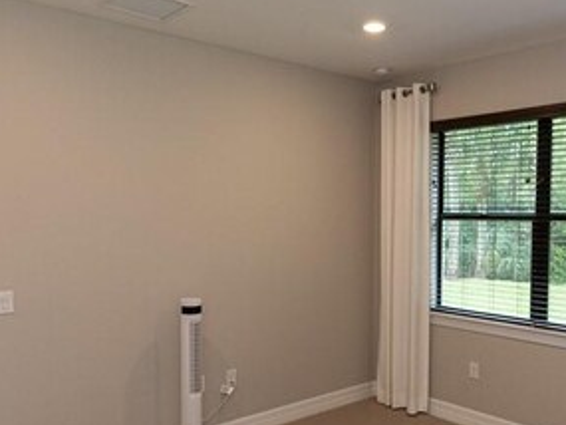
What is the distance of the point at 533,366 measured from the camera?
3582mm

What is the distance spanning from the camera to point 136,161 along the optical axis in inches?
139

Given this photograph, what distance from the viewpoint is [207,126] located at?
3818mm

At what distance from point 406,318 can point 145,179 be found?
2.15 meters

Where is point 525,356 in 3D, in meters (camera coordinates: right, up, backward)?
(1.62, -0.96, -3.63)

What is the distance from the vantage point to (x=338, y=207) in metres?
4.52

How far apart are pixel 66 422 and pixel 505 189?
10.3 ft

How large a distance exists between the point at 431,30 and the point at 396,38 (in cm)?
24

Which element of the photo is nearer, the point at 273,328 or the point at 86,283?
the point at 86,283

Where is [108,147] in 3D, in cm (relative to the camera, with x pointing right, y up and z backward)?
(-97, 36, -343)

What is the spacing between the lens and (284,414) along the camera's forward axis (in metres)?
4.18

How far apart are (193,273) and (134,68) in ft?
4.21

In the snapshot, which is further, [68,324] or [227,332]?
[227,332]

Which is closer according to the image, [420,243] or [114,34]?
[114,34]

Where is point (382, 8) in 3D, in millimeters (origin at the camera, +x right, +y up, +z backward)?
(538, 1073, -3060)

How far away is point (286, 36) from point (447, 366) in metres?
2.59

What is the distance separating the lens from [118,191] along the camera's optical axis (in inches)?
137

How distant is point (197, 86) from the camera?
377cm

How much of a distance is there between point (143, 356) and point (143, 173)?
110 cm

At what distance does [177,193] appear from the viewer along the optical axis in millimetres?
3701

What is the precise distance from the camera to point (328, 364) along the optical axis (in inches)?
175
